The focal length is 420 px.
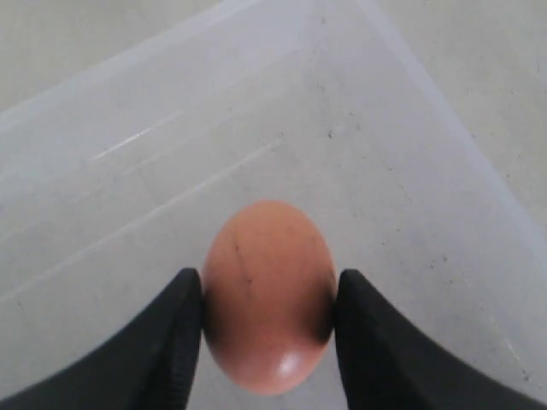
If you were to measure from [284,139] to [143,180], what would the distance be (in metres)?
0.071

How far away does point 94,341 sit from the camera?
0.186m

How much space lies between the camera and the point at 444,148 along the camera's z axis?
0.210 m

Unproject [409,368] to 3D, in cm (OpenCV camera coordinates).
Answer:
(2.3, 3.1, 7.2)

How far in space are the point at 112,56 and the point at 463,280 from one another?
0.662ft

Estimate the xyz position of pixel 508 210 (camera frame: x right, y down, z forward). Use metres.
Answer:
(0.114, 0.011, 0.206)

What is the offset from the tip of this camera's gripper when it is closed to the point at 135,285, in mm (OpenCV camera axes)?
(-61, 12, 71)

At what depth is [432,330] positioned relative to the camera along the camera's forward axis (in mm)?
194

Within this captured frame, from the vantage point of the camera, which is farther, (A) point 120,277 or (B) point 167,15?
(B) point 167,15

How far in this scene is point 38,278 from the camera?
19.0cm

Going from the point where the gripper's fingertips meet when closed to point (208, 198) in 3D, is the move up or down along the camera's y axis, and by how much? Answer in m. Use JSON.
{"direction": "up", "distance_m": 0.027}

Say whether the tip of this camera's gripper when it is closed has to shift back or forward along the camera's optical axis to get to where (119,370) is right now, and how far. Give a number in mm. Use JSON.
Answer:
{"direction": "back", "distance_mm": 50}

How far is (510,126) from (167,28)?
180mm

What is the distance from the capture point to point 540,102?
0.218 m

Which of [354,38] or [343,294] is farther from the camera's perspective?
[354,38]

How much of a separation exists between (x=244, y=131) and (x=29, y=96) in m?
0.105

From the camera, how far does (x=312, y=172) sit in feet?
0.675

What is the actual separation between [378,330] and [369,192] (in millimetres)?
126

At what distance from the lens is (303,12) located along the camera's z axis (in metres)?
0.221

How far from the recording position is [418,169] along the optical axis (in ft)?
0.681

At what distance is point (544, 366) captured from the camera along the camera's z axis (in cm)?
19.3

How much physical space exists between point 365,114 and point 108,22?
0.454 feet

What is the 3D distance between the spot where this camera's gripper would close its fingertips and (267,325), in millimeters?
16

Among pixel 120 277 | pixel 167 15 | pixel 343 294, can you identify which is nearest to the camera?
pixel 343 294

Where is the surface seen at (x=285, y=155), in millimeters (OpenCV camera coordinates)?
(7, -16, 207)

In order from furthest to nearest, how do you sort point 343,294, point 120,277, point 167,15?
point 167,15, point 120,277, point 343,294
